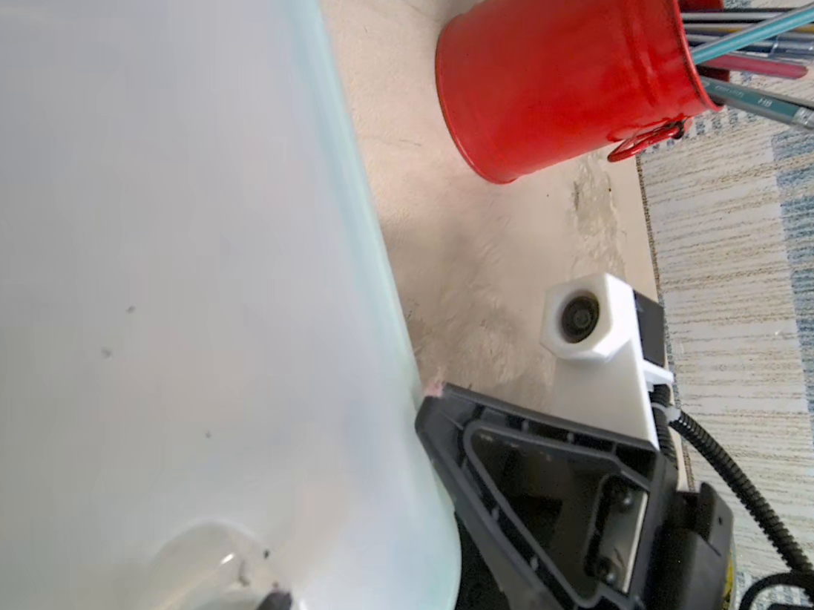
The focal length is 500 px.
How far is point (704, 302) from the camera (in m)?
0.51
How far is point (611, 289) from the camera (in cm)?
18.4
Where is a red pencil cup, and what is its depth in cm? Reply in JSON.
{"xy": [564, 70], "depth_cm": 22.3}
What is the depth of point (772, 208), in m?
0.45
